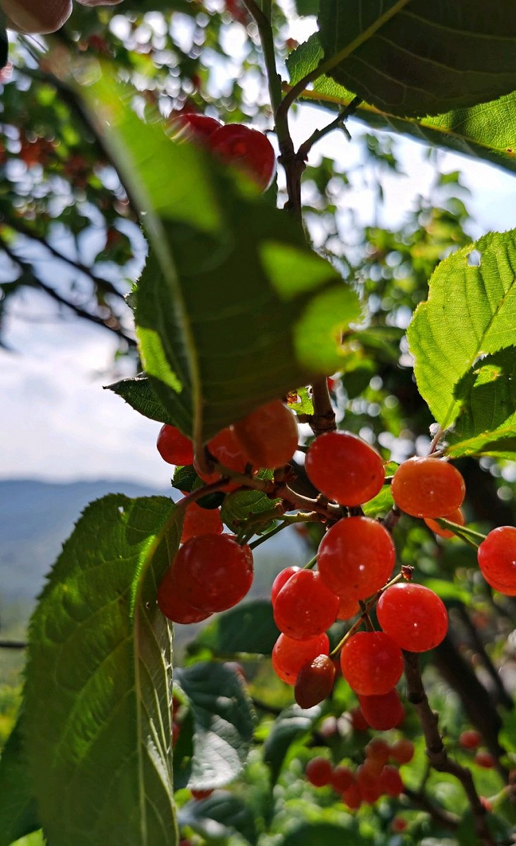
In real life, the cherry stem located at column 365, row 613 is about 3.1 cm long.
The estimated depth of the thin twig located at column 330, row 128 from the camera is 22.7 cm.
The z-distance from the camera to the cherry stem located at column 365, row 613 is 25.3 cm.
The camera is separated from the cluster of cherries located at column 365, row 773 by 58.1 cm.
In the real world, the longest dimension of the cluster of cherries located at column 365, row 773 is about 6.6 cm.
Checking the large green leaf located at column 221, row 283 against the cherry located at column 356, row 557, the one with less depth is the large green leaf.
